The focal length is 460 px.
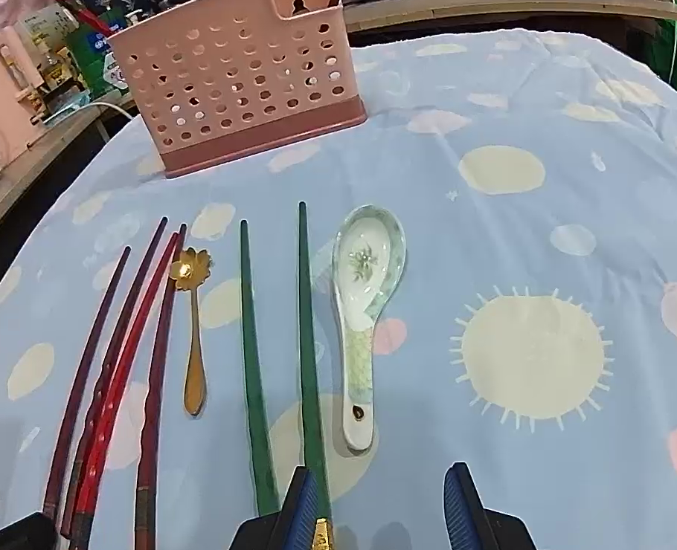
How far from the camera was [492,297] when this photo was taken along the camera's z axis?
0.20 metres

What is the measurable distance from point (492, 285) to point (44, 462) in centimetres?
25.3

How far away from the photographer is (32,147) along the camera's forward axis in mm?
692

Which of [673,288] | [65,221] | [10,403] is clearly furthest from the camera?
[65,221]

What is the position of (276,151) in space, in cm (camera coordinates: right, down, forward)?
(-5.1, -10.2, 36.8)

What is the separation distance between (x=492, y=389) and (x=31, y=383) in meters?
0.28

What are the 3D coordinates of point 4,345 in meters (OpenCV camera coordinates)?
(-0.274, 0.040, 0.301)

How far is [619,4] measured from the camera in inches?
22.37

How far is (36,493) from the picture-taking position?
0.19m

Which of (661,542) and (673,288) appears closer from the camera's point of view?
(661,542)

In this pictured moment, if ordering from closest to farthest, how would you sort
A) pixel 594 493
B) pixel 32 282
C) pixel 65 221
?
1. pixel 594 493
2. pixel 32 282
3. pixel 65 221

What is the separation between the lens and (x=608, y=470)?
5.11 inches

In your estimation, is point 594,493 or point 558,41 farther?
point 558,41

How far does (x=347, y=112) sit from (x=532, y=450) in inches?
12.34

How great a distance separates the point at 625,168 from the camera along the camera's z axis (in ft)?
0.82

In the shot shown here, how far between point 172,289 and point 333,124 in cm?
19.8

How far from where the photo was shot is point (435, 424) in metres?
0.16

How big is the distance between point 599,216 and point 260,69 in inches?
10.58

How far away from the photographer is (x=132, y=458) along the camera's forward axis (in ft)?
0.62

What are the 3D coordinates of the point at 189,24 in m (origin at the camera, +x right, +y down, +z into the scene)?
(-0.117, -0.199, 0.309)

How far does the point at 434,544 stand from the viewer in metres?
0.13

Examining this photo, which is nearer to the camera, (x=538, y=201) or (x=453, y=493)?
(x=453, y=493)

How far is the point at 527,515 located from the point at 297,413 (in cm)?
9.9
